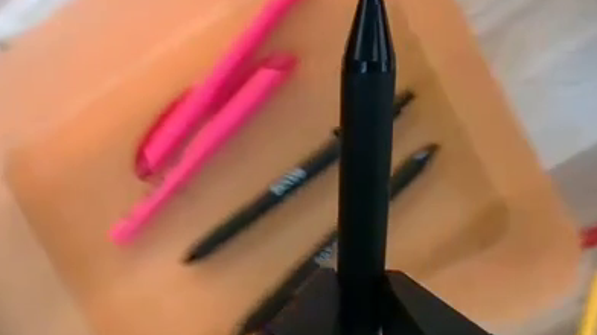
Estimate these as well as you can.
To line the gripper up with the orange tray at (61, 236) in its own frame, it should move 15cm left and 5cm down.
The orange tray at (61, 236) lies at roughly 27cm from the camera.
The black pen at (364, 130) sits 4cm from the gripper's fingertips.
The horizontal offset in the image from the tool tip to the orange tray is 15cm left.
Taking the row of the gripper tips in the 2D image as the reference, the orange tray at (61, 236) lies above it.
